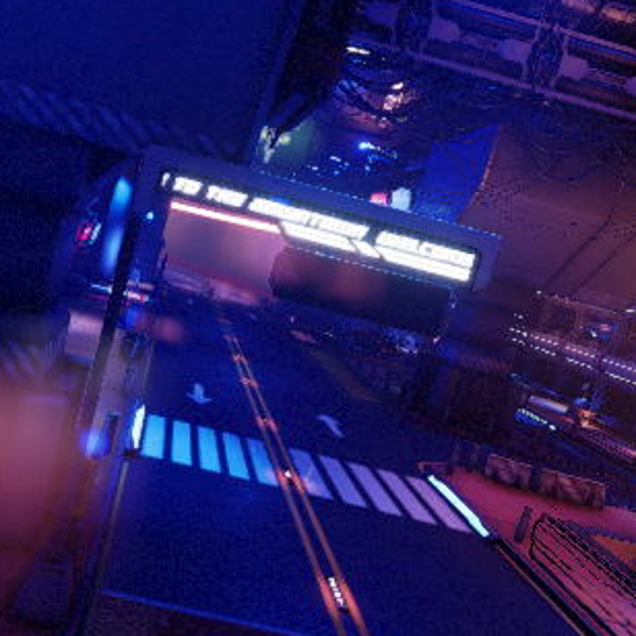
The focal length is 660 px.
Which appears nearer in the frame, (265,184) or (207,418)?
(265,184)

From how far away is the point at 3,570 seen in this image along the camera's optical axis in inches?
403

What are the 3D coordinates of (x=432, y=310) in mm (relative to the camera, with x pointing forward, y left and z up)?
(10137, -1582, 113)

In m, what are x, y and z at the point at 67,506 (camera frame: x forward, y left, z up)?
(9.50, 3.80, -2.86)

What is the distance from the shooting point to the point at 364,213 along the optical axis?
9.72m

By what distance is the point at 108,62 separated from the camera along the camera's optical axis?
944cm

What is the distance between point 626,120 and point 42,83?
78.4 ft

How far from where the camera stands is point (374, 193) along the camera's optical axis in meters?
43.5

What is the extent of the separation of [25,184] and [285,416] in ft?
57.9

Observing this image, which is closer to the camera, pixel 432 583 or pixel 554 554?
pixel 432 583

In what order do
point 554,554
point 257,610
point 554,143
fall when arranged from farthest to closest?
point 554,143, point 554,554, point 257,610

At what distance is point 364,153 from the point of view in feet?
199

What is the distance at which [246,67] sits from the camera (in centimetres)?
952

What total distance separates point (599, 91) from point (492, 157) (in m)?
4.42

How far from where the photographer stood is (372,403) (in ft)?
113

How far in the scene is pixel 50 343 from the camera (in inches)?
466

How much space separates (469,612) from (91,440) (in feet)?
32.4

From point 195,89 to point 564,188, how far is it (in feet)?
78.0

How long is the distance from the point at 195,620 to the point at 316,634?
90.2 inches

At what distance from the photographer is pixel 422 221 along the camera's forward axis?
9.92 metres

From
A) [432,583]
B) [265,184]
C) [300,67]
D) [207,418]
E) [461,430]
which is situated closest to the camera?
[265,184]

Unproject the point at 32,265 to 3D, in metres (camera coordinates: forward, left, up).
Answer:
(11.16, 5.16, 0.95)

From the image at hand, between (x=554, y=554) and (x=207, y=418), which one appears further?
(x=207, y=418)
